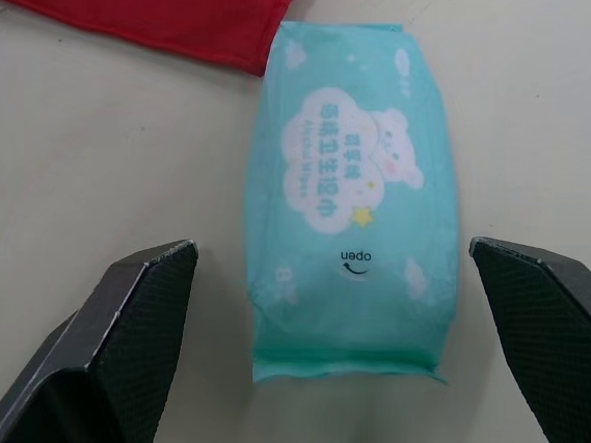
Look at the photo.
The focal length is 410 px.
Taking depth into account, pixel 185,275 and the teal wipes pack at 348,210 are 0.042 m apart.
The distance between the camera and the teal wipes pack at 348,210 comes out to 0.094 m.
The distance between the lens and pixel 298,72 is 0.114 m.
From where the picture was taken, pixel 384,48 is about 0.123 m away.
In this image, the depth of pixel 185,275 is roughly 0.098 m.
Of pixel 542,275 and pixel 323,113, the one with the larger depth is pixel 323,113.
